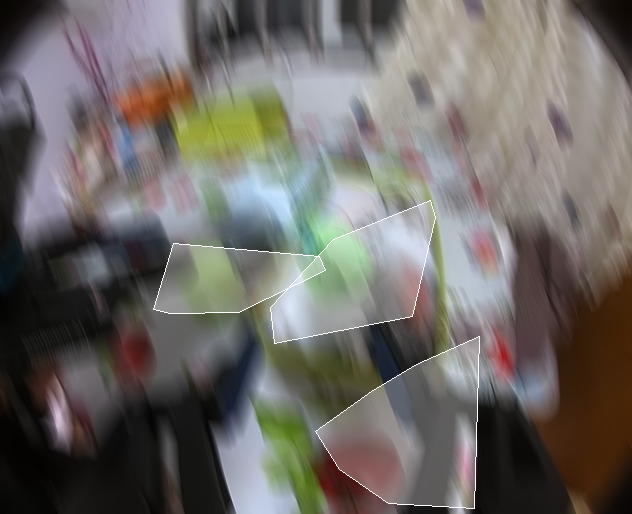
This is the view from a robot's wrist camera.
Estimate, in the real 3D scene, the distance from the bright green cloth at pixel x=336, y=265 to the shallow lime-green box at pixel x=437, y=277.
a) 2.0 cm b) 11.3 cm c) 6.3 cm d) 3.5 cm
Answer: b)
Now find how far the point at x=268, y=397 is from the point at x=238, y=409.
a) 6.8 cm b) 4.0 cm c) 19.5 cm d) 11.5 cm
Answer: d)
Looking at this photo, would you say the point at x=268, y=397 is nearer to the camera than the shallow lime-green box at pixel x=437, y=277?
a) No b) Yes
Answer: b)
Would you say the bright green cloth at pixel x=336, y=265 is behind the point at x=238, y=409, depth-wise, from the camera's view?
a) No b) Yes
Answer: b)
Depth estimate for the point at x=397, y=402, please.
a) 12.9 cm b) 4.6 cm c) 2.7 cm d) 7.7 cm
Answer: d)
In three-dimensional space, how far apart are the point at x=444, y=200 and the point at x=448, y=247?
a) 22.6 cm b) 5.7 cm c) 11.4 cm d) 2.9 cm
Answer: c)
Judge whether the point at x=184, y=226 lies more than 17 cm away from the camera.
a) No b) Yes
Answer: b)
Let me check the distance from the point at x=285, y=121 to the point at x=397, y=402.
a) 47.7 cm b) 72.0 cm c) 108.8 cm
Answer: b)
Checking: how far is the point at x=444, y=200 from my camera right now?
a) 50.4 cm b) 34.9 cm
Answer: b)
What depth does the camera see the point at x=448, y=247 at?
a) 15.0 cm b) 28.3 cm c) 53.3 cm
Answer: b)
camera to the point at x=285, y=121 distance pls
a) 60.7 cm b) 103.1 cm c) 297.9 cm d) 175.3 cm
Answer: a)
